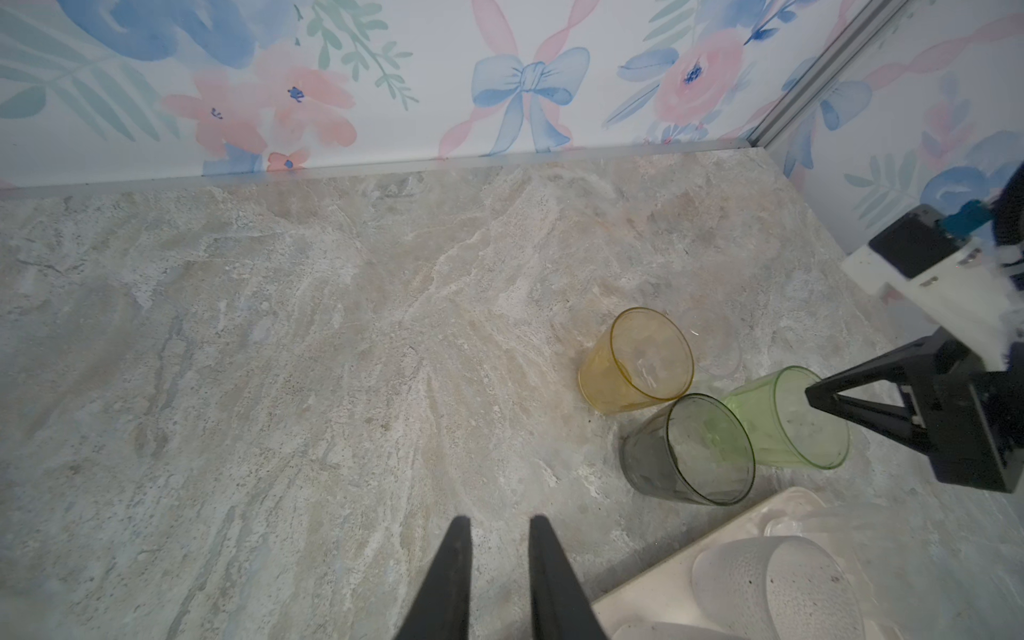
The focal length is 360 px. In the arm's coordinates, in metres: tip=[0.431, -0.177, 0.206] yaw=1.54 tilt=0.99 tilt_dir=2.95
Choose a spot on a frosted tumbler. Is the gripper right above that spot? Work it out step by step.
Frosted tumbler: pixel (773, 590)
Where the gripper would land: (437, 538)
Offset right in the picture ≈ 0.205 m
Offset up in the picture ≈ -0.030 m
Picture right, in the arm's axes = (cos(yaw), sin(yaw)) = (cos(1.54), sin(1.54)) = (0.031, 1.000)
Picture up, in the arm's axes = (-sin(yaw), cos(yaw)) = (-1.000, 0.031)
Move = offset right × picture right + offset up × picture up = 0.205 × (0.031, 1.000) + (-0.030) × (-1.000, 0.031) = (0.036, 0.204) m
Target = tip + move = (0.431, -0.177) + (0.036, 0.204) = (0.467, 0.027) m
Distance to move = √(0.036² + 0.204²) = 0.207 m
Lined up (within 0.02 m)? 0.207 ≥ 0.02, so no
